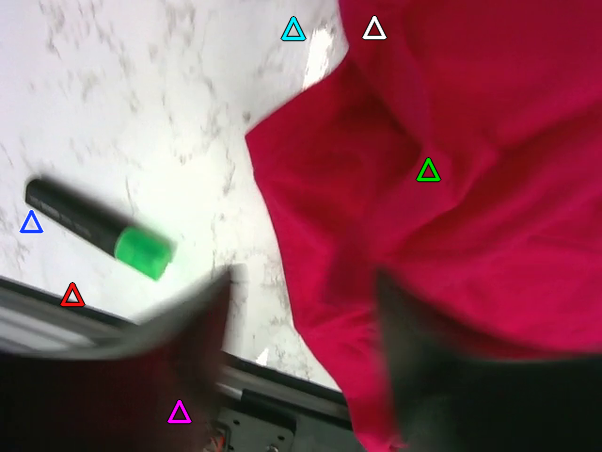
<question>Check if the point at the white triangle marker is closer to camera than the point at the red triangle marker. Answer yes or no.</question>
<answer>Yes</answer>
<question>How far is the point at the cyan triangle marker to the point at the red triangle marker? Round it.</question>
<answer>Around 0.27 meters</answer>
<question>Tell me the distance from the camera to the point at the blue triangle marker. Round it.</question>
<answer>Around 0.27 meters</answer>
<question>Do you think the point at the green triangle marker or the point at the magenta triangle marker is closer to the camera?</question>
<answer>The point at the magenta triangle marker</answer>
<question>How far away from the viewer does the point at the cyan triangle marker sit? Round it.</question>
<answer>Around 0.18 meters</answer>
